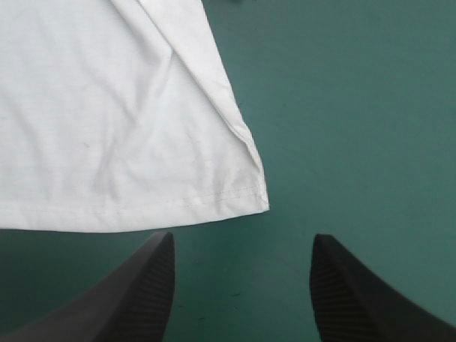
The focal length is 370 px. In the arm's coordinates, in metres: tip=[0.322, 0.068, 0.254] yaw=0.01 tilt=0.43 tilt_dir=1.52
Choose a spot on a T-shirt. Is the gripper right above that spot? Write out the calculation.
T-shirt: pixel (113, 134)
Going straight down, the gripper lands at: (233, 218)
Offset right in the picture ~ -0.096 m
Offset up in the picture ~ 0.064 m
Picture right, in the arm's axes = (cos(yaw), sin(yaw)) = (cos(0.01), sin(0.01)) = (1.000, 0.010)
Picture up, in the arm's axes = (-sin(yaw), cos(yaw)) = (-0.010, 1.000)
Move = offset right * picture right + offset up * picture up = -0.096 * (1.000, 0.010) + 0.064 * (-0.010, 1.000) = (-0.097, 0.063) m
Target = tip + move = (0.322, 0.068) + (-0.097, 0.063) = (0.225, 0.131) m
Length of the move = sqrt((-0.097)**2 + 0.063**2) = 0.116 m
Lined up (within 0.02 m)? 0.116 >= 0.02, so no
